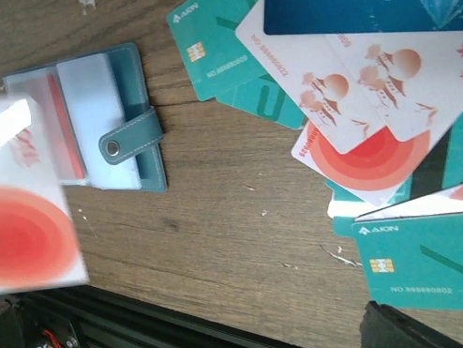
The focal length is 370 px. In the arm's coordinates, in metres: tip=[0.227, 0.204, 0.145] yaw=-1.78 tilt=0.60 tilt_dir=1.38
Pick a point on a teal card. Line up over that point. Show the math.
Teal card: at (424, 263)
Going straight down, the gripper lands at: (333, 170)
Offset right in the picture ≈ 0.051 m
Offset up in the picture ≈ -0.039 m
Picture right, in the arm's axes = (cos(yaw), sin(yaw)) = (cos(-1.78), sin(-1.78)) = (-0.208, -0.978)
Picture up, in the arm's axes = (-sin(yaw), cos(yaw)) = (0.978, -0.208)
Move = offset right × picture right + offset up × picture up = 0.051 × (-0.208, -0.978) + (-0.039) × (0.978, -0.208) = (-0.049, -0.042) m
Target = tip + move = (0.227, 0.204) + (-0.049, -0.042) = (0.178, 0.162) m
Length of the move = √((-0.049)² + (-0.042)²) = 0.065 m
Lined up before moving (within 0.02 m)? 0.065 ≥ 0.02, so no
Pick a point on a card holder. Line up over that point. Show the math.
Card holder: at (127, 145)
Going straight down, the gripper lands at: (333, 170)
Offset right in the picture ≈ -0.125 m
Offset up in the picture ≈ -0.004 m
Picture right, in the arm's axes = (cos(yaw), sin(yaw)) = (cos(-1.78), sin(-1.78)) = (-0.208, -0.978)
Picture up, in the arm's axes = (-sin(yaw), cos(yaw)) = (0.978, -0.208)
Move = offset right × picture right + offset up × picture up = -0.125 × (-0.208, -0.978) + (-0.004) × (0.978, -0.208) = (0.022, 0.123) m
Target = tip + move = (0.227, 0.204) + (0.022, 0.123) = (0.249, 0.327) m
Length of the move = √(0.022² + 0.123²) = 0.125 m
Lined up before moving (within 0.02 m)? 0.125 ≥ 0.02, so no
